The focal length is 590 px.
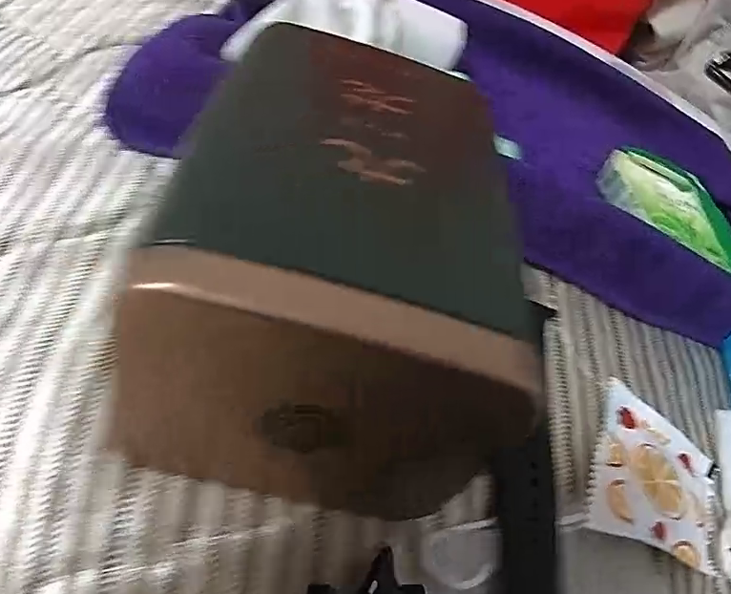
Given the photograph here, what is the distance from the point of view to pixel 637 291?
229mm

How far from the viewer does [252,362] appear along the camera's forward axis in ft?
0.317

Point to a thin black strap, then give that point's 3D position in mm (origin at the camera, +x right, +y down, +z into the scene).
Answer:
[530,555], at (46, 68, 144)

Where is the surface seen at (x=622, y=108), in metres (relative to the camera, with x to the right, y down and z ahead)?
(0.175, -0.141, 0.370)

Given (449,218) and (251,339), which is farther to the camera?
(449,218)

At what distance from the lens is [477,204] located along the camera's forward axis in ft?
0.419

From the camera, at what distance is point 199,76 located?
0.187 meters

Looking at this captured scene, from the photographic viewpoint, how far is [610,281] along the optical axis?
8.94 inches

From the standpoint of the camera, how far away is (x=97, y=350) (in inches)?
5.72

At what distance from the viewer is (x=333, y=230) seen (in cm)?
10.5

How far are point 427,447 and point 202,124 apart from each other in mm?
83

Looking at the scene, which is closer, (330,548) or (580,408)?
(330,548)

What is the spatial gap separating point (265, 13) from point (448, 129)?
0.371 feet

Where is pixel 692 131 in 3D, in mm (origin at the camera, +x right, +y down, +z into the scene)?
(235, -137, 376)

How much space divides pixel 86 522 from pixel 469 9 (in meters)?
0.354

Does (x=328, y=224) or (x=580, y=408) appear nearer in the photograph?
(x=328, y=224)

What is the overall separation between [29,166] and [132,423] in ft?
0.416

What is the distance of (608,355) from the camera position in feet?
0.708
